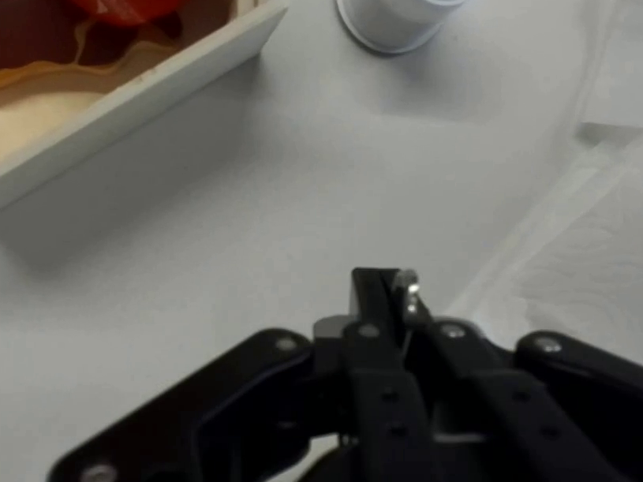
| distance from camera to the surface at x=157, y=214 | 23 centimetres |
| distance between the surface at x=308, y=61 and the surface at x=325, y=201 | 6 centimetres |
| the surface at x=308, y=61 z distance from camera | 24 centimetres |
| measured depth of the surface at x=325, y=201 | 25 centimetres |
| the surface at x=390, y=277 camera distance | 17 centimetres |
